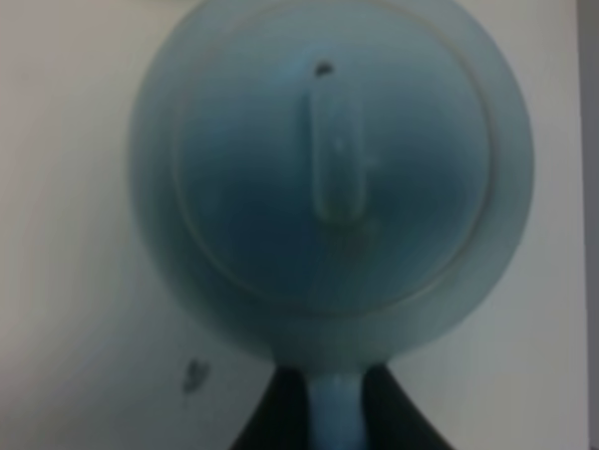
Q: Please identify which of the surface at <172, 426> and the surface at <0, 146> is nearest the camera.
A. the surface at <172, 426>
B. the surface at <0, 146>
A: B.
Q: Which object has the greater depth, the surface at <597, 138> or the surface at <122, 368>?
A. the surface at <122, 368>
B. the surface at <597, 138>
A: B.
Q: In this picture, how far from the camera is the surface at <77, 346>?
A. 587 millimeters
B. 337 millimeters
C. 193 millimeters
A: C.
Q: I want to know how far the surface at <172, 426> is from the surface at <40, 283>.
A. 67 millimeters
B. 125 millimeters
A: A.
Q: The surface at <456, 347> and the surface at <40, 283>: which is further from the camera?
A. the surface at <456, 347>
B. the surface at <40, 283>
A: A.
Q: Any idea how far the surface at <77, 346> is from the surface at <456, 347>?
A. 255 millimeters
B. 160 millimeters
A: B.
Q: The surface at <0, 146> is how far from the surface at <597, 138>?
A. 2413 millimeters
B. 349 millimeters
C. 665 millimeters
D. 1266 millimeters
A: B.
